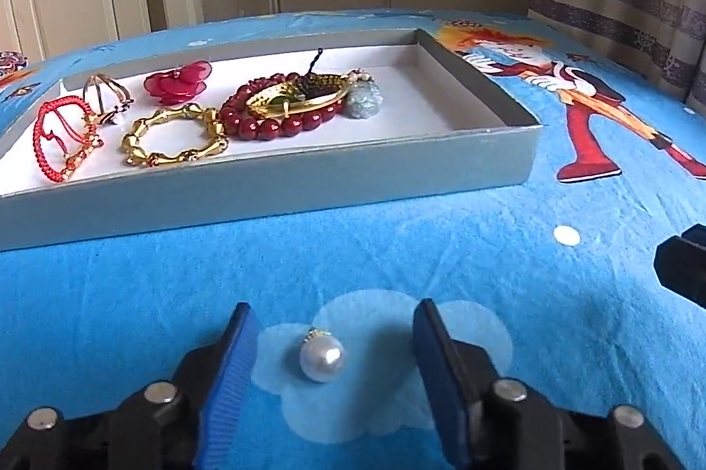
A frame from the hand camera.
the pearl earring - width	13 mm
